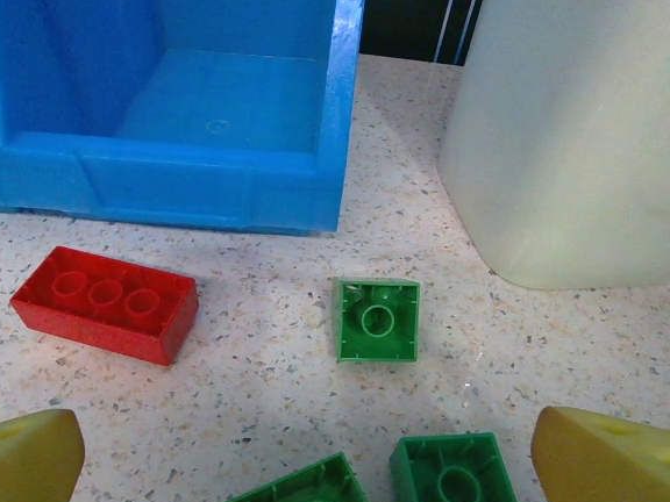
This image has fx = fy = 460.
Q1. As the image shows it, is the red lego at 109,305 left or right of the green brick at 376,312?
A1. left

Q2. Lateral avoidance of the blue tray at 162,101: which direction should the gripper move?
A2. right

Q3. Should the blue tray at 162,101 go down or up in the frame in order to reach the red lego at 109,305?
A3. down

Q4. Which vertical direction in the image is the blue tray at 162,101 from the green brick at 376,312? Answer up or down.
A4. up

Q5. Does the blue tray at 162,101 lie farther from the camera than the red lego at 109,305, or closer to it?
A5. farther

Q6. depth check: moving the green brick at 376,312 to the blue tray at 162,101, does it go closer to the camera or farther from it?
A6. farther

